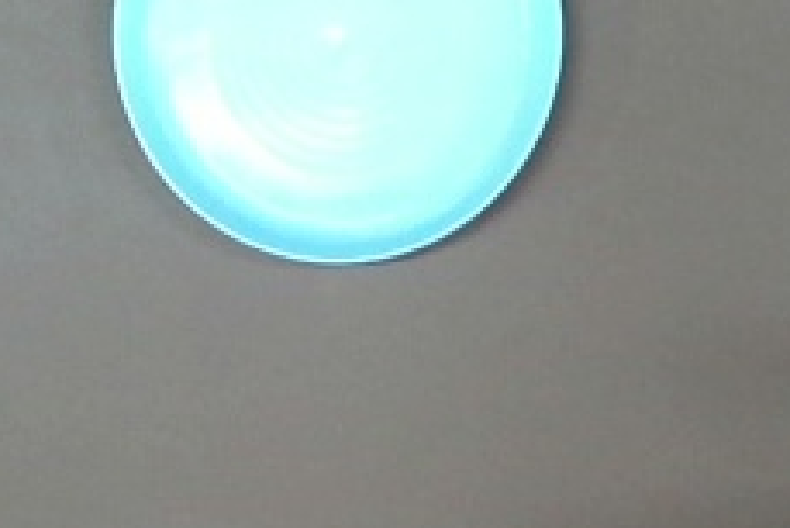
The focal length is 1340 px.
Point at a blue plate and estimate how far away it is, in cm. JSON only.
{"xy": [339, 22], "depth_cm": 56.4}
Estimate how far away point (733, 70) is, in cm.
56.4
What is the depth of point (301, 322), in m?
0.581
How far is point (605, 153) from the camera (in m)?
0.569
